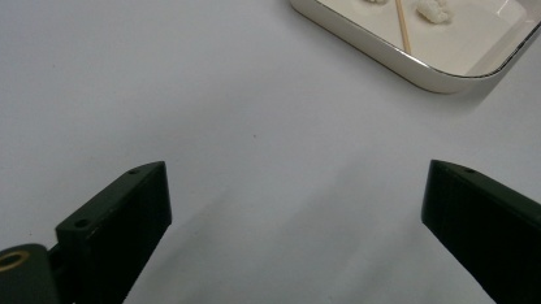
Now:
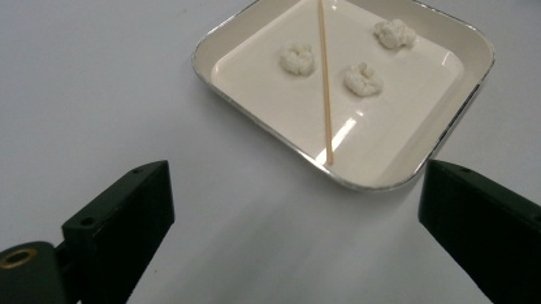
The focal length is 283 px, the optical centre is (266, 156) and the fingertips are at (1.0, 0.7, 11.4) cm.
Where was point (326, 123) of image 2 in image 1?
[402, 36]
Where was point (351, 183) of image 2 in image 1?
[441, 71]
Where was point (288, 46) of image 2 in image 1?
out of view
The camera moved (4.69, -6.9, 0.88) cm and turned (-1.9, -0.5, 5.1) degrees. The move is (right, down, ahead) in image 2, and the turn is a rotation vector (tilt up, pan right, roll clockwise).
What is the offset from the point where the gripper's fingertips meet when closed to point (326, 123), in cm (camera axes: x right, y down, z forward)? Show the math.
Same point in image 1: (402, 36)
Lens distortion: small
Without the rotation = (402, 36) rotated by (1.9, 0.5, -5.1) degrees = (395, 12)
Shift in y = 12 - 123 = -111 px
Pixels from centre = 12 - 156 = -144 px
Depth = (focal length × move down - pixels from centre × move ahead) / shift = (283 × (-6.9) - (-144) × 0.88) / (-111) = (-1952.7 - (-126.72)) / (-111) = -1825.98 / (-111) = 16.5 cm
Right of the camera = (x - centre x) × depth / focal length = (326 - 266) × 16.5 / 283 = 3.5 cm
Down from the camera = (y - centre y) × depth / focal length = (123 - 156) × 16.5 / 283 = -1.9 cm
From the fingertips = (right, down, depth) - fingertips = (3.5, -1.9, 16.5) - (1.0, 0.7, 11.4) = (2.5, -2.6, 5.1) cm
Would the fingertips close on that exact spot? no
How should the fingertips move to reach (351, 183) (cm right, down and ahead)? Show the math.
Same point in image 1: (441, 71)
Lens distortion: small
Without the rotation = (441, 71) rotated by (1.9, 0.5, -5.1) degrees = (438, 45)
Shift in y = 45 - 183 = -138 px
Pixels from centre = 45 - 156 = -111 px
Depth = (focal length × move down - pixels from centre × move ahead) / shift = (283 × (-6.9) - (-111) × 0.88) / (-138) = (-1952.7 - (-97.68)) / (-138) = -1855.02 / (-138) = 13.4 cm
Right of the camera = (x - centre x) × depth / focal length = (351 - 266) × 13.4 / 283 = 4.0 cm
Down from the camera = (y - centre y) × depth / focal length = (183 - 156) × 13.4 / 283 = 1.3 cm
From the fingertips = (right, down, depth) - fingertips = (4.0, 1.3, 13.4) - (1.0, 0.7, 11.4) = (3.0, 0.6, 2.0) cm
Would the fingertips close on that exact spot? no
